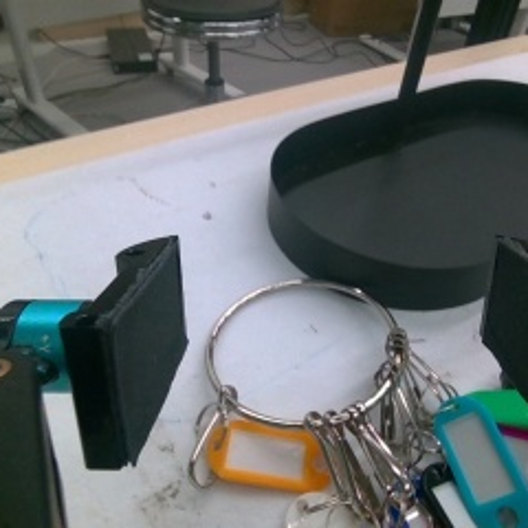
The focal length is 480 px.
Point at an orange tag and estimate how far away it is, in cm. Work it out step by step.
Position in the image: (262, 456)
Opposite edges: (265, 485), (273, 428)
Span in pixels = √((273 − 265)² + (485 − 428)²) = 58 px
Physical span ≈ 2.1 cm
Depth = focal length × physical span / span in pixels = 480 × 2.1 / 58 = 17.4 cm
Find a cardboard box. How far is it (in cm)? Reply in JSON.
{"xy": [390, 23], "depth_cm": 251.9}
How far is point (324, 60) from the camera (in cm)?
223.9
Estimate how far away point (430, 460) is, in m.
0.18
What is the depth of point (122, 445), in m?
0.08
